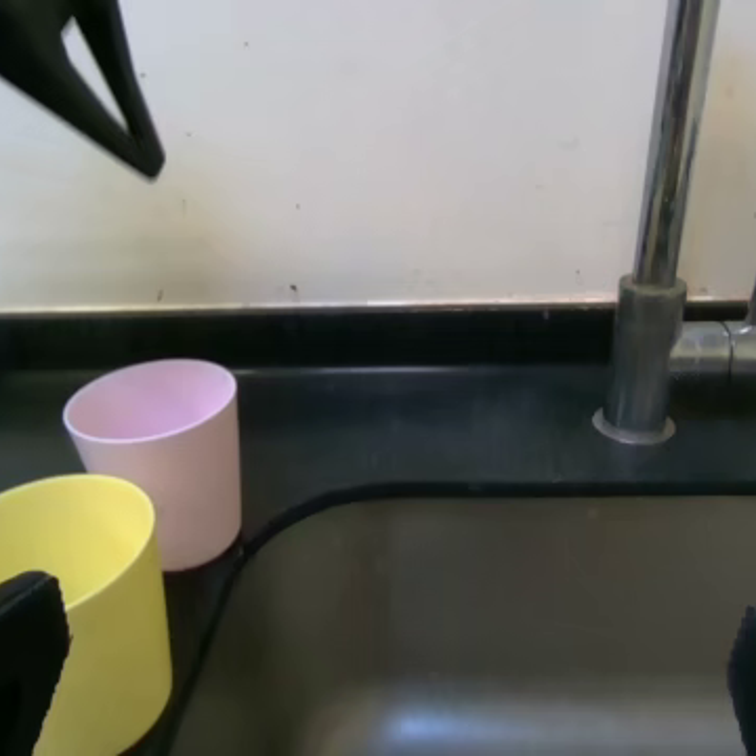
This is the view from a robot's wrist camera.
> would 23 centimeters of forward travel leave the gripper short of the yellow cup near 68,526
no
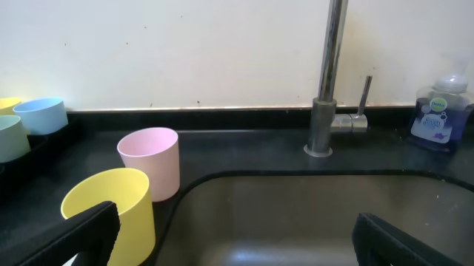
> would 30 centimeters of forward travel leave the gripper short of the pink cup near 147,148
no
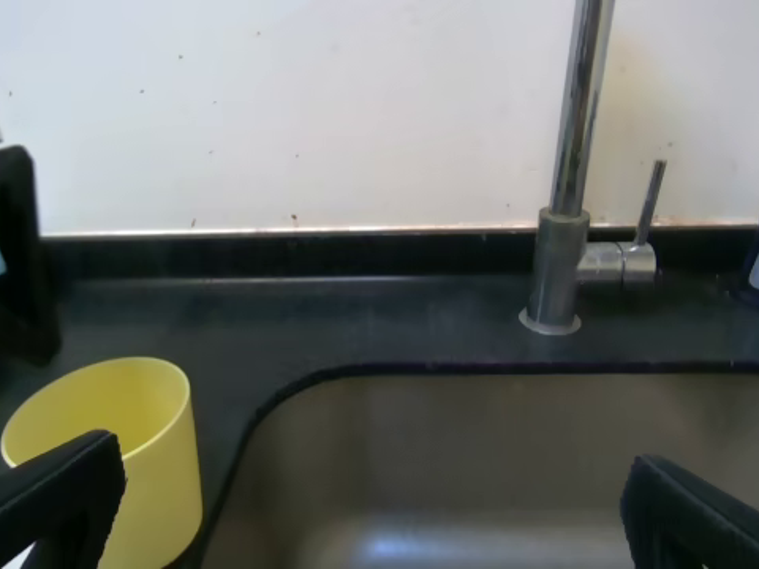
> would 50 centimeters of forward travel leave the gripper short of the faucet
no
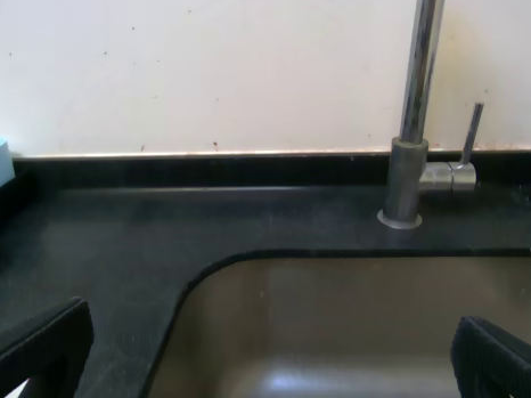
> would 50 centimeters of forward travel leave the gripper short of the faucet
no
